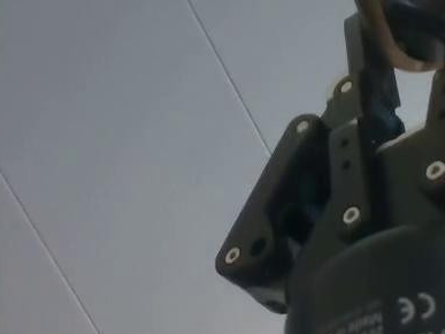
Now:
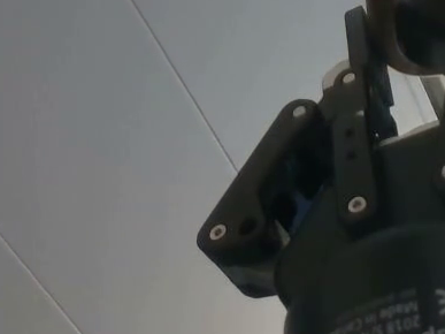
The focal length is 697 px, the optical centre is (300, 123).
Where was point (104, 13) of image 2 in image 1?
[227, 133]
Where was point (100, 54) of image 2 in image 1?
[221, 173]
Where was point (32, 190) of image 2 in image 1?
[146, 309]
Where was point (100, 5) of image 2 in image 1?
[224, 125]
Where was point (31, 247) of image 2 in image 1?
out of view
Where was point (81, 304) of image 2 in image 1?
out of view
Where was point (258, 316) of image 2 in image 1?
out of view
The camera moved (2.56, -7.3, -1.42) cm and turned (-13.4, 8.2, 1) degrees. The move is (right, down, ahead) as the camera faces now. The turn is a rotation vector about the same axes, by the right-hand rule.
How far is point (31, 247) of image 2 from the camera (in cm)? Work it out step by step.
Same point in image 1: out of view, so can't triangulate
Estimated depth ≈ 122.3 cm
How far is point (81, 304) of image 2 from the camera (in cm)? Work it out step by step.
Same point in image 1: out of view, so can't triangulate
Estimated depth ≈ 129.5 cm
